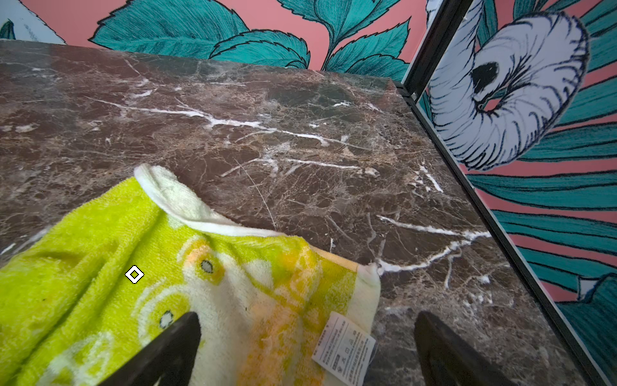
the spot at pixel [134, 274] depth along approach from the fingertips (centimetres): 4.7
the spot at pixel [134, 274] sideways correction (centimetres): 11.8 left
